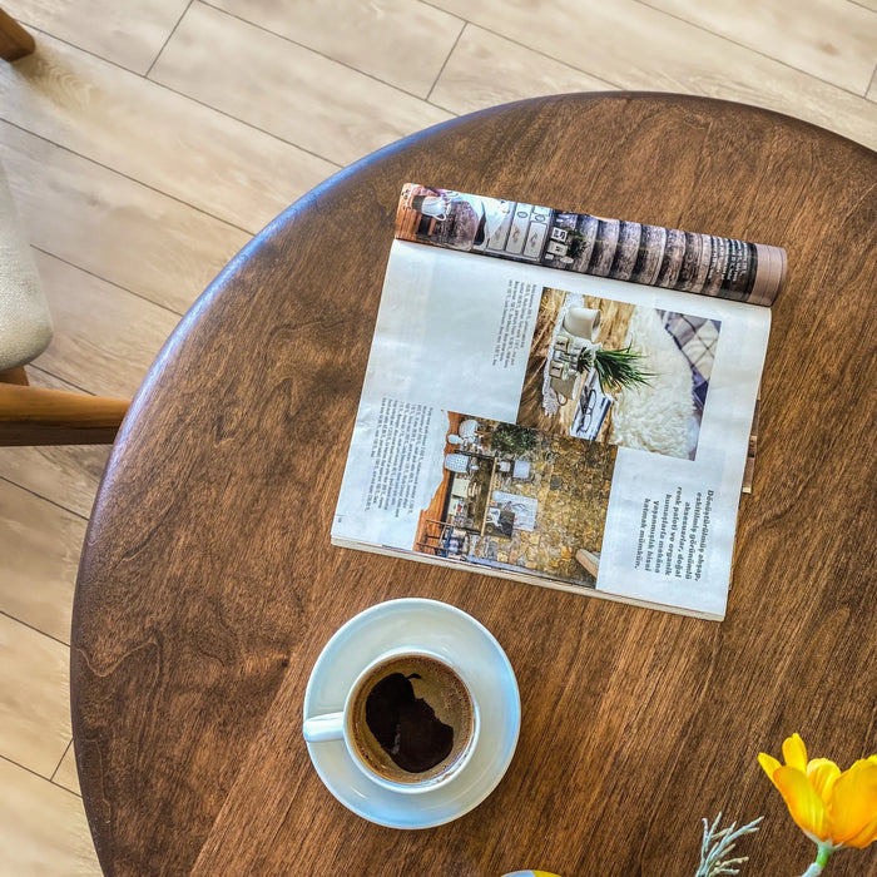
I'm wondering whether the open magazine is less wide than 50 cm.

Yes

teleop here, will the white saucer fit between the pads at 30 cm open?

Yes

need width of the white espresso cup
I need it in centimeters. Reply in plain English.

It measures about 9.0 cm.

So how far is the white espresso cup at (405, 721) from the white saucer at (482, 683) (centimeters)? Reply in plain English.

They're about 5.5 cm apart.

